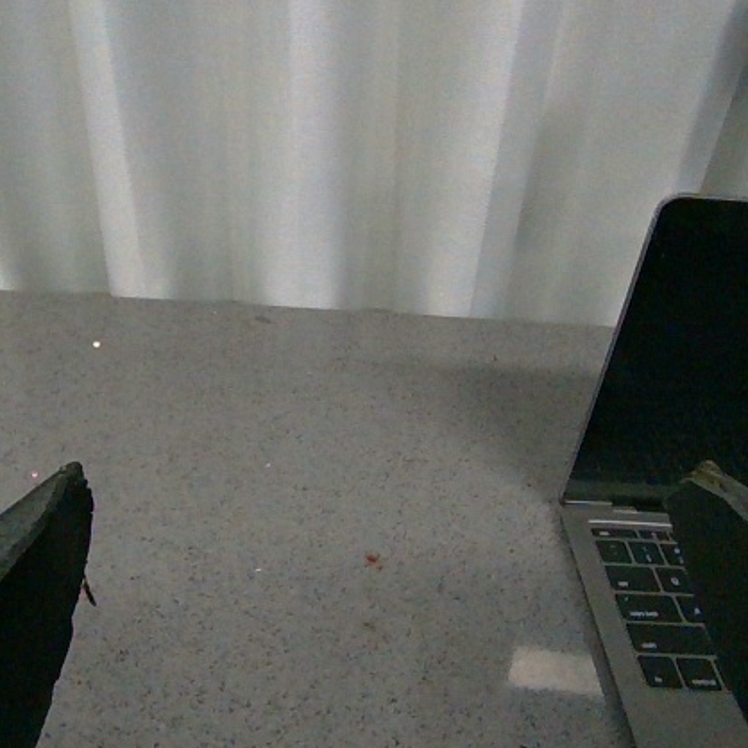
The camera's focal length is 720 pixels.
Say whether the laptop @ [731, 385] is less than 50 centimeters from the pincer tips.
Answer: Yes
